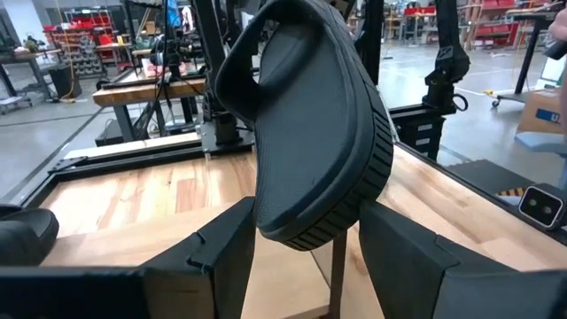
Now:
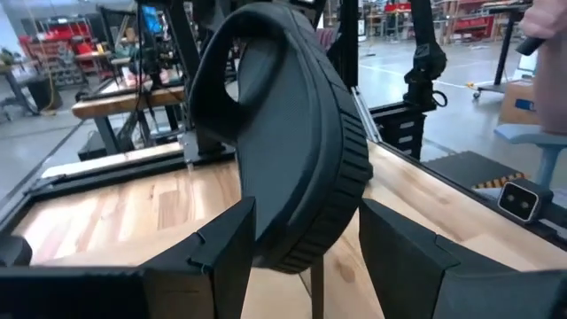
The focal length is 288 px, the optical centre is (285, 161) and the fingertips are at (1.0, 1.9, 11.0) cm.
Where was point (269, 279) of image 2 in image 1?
[285, 263]
